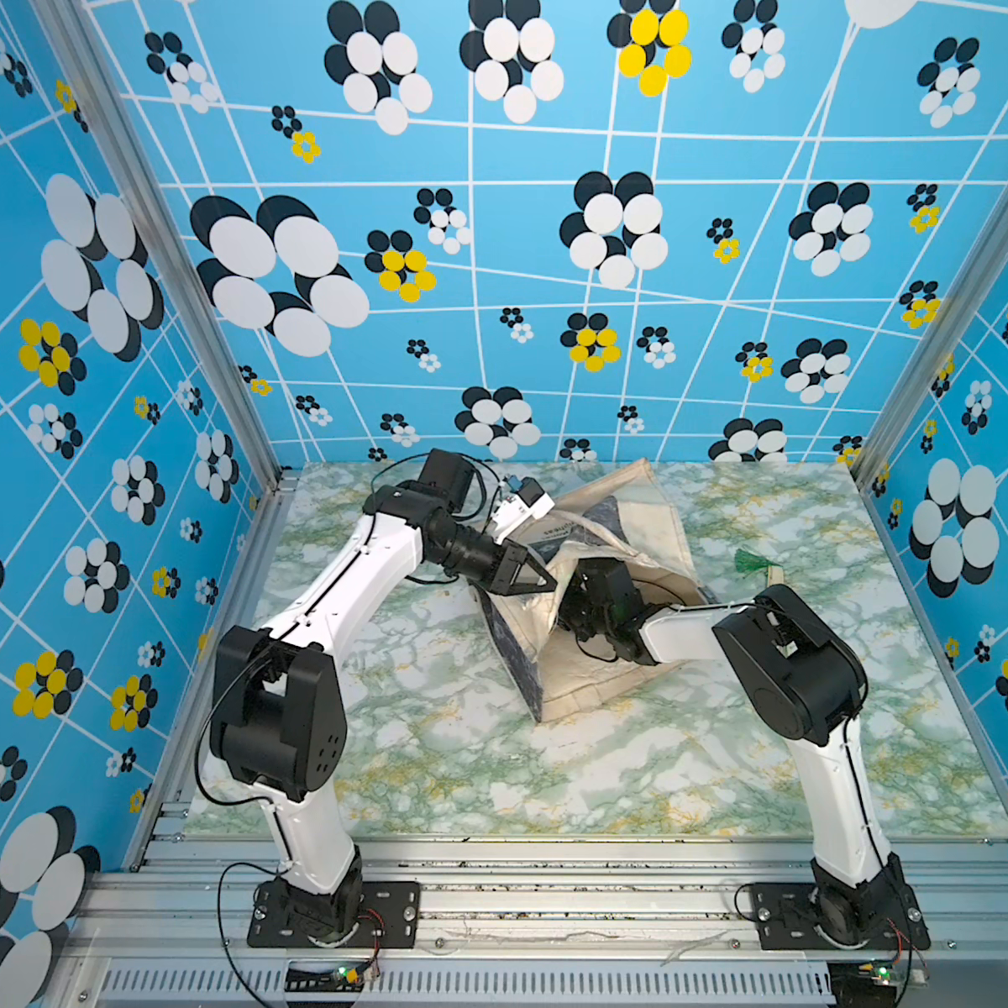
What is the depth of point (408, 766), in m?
0.872
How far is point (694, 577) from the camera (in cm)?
83.7
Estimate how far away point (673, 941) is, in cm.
74.1
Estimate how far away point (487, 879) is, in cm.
79.4
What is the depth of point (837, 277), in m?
0.951
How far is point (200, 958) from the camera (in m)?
0.723
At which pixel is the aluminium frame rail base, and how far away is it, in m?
(503, 921), 0.763 m
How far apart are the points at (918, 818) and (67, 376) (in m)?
1.215
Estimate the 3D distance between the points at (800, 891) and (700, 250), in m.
0.885
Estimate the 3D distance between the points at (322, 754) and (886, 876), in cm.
58.7
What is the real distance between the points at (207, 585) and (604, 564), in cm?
68.5
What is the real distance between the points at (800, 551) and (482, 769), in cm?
67.0
